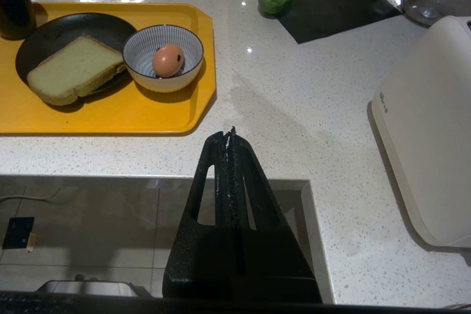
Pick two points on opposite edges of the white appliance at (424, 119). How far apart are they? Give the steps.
Real span ≈ 23.3 cm
Edge pixels: (424, 35), (424, 240)
Span in the image = 240 - 35 = 205 px
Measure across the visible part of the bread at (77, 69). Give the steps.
Real span ≈ 13.0 cm
Edge pixels: (38, 96), (110, 47)
Span in the image = √((110 - 38)² + (96 - 47)²) = 87 px
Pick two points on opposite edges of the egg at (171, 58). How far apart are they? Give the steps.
Real span ≈ 4.9 cm
Edge pixels: (153, 68), (183, 53)
Span in the image = √((183 - 153)² + (68 - 53)²) = 34 px
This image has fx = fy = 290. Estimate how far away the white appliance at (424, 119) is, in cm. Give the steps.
Depth = focal length × real span / span in the image = 290 × 23.3 / 205 = 33.0 cm
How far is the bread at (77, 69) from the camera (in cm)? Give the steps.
Depth = focal length × real span / span in the image = 290 × 13.0 / 87 = 43.3 cm
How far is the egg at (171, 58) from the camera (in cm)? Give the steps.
Depth = focal length × real span / span in the image = 290 × 4.9 / 34 = 41.8 cm
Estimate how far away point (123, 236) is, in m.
1.187
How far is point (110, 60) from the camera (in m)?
0.432
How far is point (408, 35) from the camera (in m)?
0.526
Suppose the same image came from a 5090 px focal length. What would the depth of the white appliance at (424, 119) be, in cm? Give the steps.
Depth = focal length × real span / span in the image = 5090 × 23.3 / 205 = 578.5 cm
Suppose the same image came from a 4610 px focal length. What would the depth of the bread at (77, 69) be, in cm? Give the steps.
Depth = focal length × real span / span in the image = 4610 × 13.0 / 87 = 688.9 cm
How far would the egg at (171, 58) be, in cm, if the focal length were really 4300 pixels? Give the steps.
Depth = focal length × real span / span in the image = 4300 × 4.9 / 34 = 619.7 cm
